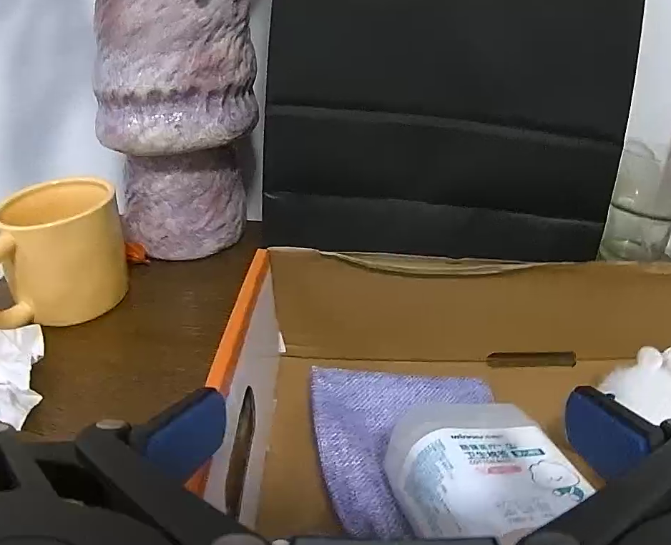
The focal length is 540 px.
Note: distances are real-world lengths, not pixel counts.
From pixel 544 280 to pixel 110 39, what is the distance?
33.5 centimetres

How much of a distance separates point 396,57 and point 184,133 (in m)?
0.158

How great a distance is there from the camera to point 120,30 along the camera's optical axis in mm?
328

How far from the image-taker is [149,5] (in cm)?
31.8

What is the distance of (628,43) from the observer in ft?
0.974

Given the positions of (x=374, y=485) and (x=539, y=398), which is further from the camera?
(x=539, y=398)

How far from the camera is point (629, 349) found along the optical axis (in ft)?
1.024

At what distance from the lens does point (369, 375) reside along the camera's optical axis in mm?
279

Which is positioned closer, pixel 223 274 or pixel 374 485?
pixel 374 485

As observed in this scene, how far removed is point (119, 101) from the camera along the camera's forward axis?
0.355m

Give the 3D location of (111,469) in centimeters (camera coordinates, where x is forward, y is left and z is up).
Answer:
(7.9, 3.8, -3.2)

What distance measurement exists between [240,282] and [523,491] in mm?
283

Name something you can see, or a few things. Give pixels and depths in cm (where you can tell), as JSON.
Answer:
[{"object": "purple cloth", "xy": [378, 418]}, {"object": "yellow mug", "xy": [53, 261], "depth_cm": 31.7}]

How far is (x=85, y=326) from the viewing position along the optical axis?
1.124ft

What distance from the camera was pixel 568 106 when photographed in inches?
12.93

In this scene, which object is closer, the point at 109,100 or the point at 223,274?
the point at 109,100

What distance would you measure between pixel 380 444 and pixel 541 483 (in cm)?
8.4

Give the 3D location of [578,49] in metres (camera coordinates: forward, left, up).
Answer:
(0.309, -0.159, 0.150)
